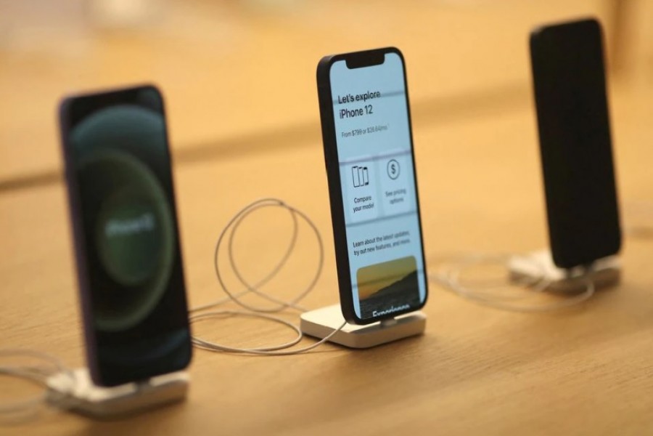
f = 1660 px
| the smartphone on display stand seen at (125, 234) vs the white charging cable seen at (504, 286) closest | smartphone on display stand |
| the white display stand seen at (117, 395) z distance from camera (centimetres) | 82 |
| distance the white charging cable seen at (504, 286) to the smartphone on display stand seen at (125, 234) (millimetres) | 309 |
